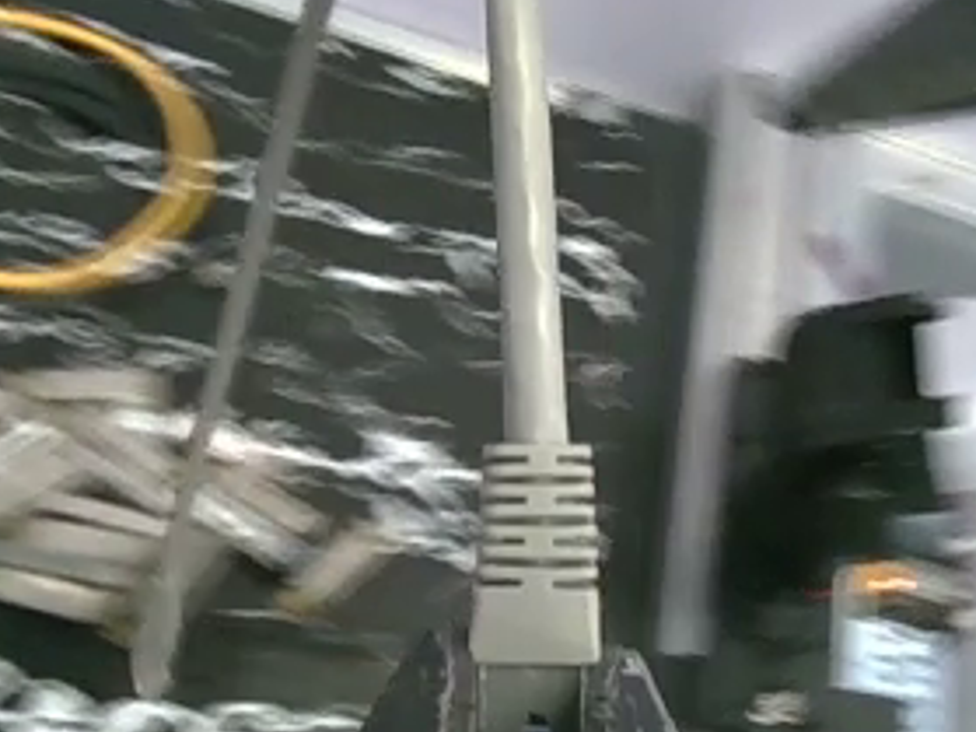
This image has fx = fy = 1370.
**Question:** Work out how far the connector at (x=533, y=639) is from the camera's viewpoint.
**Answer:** 13.5 cm

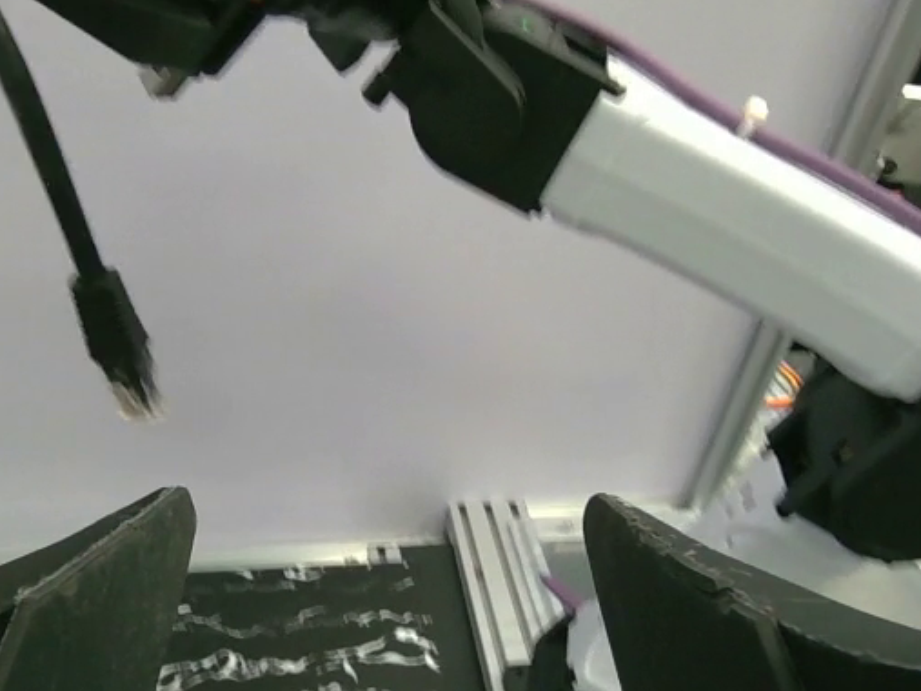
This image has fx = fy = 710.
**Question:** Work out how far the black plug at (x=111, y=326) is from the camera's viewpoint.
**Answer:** 16.6 cm

